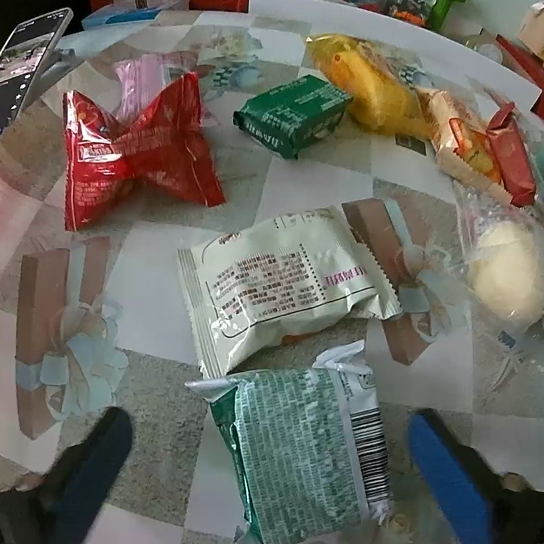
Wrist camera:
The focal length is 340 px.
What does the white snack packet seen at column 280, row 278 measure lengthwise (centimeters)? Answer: 8.5 cm
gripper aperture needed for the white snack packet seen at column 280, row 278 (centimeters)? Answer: 5.1 cm
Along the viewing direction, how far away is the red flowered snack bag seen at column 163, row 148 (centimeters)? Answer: 13.0 cm
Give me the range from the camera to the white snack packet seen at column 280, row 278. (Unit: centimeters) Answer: 13.5 cm
